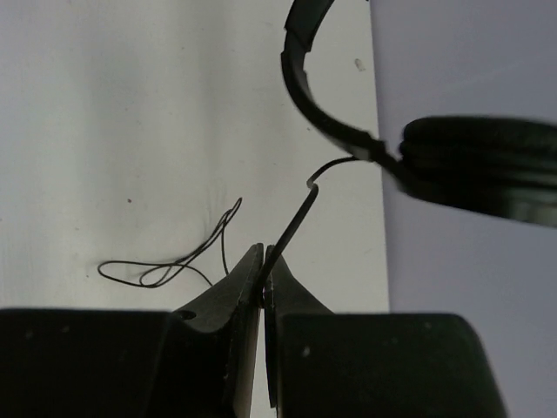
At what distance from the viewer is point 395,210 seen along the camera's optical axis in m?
0.711

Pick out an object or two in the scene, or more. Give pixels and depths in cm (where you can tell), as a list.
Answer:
- earcup (479, 166): 11.6 cm
- thin cord (175, 266)

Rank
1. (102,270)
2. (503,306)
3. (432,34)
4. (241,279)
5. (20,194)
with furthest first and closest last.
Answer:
(432,34) → (503,306) → (102,270) → (20,194) → (241,279)

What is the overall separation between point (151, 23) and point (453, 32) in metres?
0.519

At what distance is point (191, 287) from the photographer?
1.463 feet

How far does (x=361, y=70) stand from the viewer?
27.70 inches

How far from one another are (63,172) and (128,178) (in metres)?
0.066

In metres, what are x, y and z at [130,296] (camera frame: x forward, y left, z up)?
(0.398, 0.174, -0.097)

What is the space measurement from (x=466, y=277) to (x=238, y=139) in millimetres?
462

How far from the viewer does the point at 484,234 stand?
0.578m

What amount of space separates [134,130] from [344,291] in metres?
0.444

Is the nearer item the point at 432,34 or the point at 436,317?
the point at 436,317

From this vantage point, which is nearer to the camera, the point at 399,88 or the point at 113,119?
the point at 113,119

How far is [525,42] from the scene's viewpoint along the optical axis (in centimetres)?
53.0

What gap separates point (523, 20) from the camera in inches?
20.90

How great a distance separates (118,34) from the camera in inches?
15.96

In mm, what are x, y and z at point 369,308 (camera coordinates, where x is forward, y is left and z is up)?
(677, -180, -188)

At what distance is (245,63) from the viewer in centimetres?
52.1
